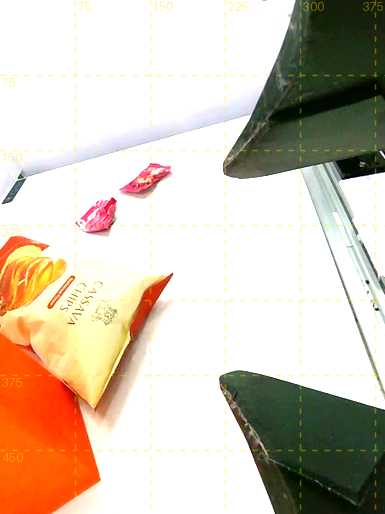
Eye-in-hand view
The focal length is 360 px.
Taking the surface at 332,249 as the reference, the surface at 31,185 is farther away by 0.413 metres.
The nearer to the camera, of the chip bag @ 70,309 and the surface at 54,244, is the chip bag @ 70,309.
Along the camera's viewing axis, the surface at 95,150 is 0.946 metres out.
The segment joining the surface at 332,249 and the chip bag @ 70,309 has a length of 0.349 metres.
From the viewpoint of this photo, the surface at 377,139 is 0.105 metres away.
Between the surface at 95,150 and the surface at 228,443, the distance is 0.818 metres.
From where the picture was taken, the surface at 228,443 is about 0.342 metres away.
